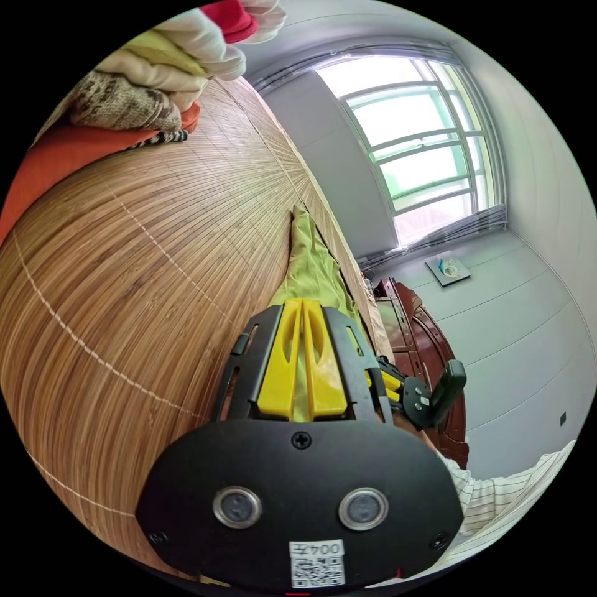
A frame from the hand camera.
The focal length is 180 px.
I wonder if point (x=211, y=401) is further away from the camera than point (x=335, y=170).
No
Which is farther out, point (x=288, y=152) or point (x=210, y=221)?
Point (x=288, y=152)
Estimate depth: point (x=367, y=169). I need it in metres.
About 1.50m
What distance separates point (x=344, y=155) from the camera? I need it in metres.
About 1.43m
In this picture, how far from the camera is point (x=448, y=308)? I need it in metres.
About 1.44m
